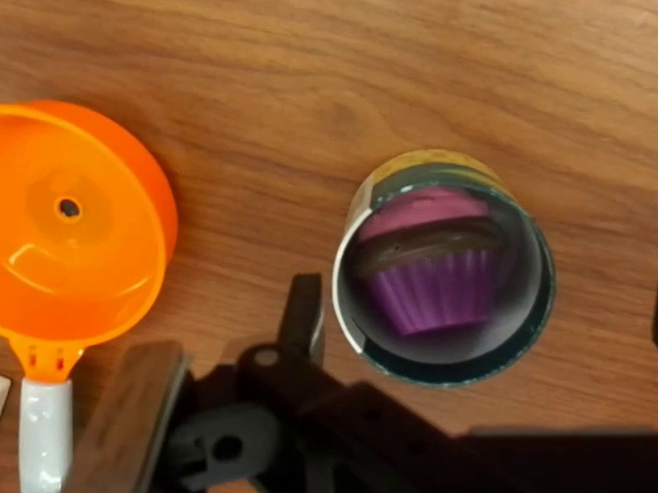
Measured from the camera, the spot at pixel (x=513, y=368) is 247 millimetres away.
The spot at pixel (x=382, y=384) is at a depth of 256 millimetres.
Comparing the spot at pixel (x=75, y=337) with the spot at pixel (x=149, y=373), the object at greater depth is the spot at pixel (x=75, y=337).
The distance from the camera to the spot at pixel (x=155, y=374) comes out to 110 millimetres.
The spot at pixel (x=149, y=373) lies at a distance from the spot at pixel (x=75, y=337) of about 139 millimetres.
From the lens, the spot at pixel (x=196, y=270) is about 251 millimetres away.
